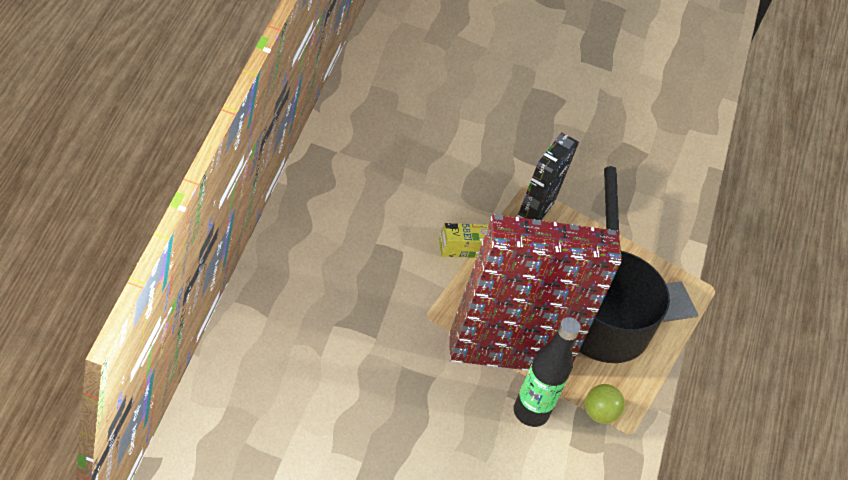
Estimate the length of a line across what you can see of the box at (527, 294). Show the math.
True size ≈ 20.9 cm
Endpoints: (466, 286), (600, 304)
Size in the image = sqrt((600 - 466)^2 + (304 - 286)^2) = 135 px
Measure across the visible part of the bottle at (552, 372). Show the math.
True size ≈ 5.8 cm
Endpoints: (532, 363), (567, 379)
Size in the image = sqrt((567 - 532)^2 + (379 - 363)^2) = 38 px
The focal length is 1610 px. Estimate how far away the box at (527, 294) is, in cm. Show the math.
Depth = focal length * true size / size in the image = 1610 * 20.9 / 135 = 249.3 cm
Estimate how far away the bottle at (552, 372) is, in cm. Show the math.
Depth = focal length * true size / size in the image = 1610 * 5.8 / 38 = 245.7 cm
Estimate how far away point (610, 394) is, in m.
2.556
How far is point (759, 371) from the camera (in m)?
3.977
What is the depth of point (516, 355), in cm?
259.5
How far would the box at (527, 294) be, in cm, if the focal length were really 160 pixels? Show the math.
Depth = focal length * true size / size in the image = 160 * 20.9 / 135 = 24.8 cm
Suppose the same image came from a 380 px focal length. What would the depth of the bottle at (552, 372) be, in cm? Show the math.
Depth = focal length * true size / size in the image = 380 * 5.8 / 38 = 58.0 cm
